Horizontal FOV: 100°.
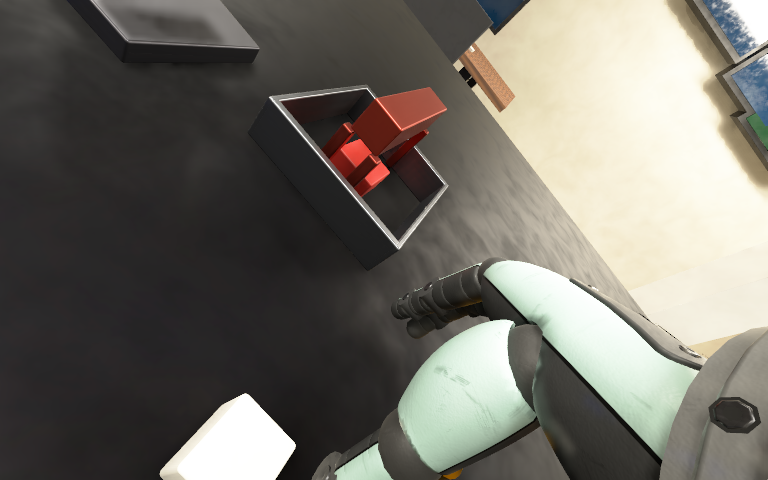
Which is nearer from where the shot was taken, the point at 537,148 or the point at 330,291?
the point at 330,291

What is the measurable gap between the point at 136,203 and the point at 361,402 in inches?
6.91

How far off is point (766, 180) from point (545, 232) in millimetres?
4768

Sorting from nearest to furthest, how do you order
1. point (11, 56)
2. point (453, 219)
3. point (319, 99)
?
1. point (11, 56)
2. point (319, 99)
3. point (453, 219)

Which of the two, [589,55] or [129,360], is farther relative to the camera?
[589,55]

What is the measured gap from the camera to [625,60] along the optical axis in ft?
11.731

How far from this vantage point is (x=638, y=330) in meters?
0.060

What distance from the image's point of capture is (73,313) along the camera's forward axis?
0.138m

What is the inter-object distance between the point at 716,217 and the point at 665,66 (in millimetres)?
1882

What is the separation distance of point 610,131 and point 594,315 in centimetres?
485.8

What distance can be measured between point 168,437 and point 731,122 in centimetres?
520.2

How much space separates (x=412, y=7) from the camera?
63.64 inches

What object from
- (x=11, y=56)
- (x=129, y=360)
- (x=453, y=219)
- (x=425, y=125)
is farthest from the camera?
(x=453, y=219)

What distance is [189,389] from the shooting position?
5.99 inches

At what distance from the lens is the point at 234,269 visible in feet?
0.644

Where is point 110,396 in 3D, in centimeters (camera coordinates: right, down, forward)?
(-11.2, 6.4, 13.3)

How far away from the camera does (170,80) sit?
0.770 ft

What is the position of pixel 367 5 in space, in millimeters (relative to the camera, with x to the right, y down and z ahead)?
(-34, -489, 680)

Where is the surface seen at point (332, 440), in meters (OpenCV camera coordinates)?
(-0.029, 0.114, 0.185)

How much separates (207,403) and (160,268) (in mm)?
72

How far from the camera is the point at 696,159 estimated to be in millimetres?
3704

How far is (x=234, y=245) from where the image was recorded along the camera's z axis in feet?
0.669

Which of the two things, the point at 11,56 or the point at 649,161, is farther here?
the point at 649,161
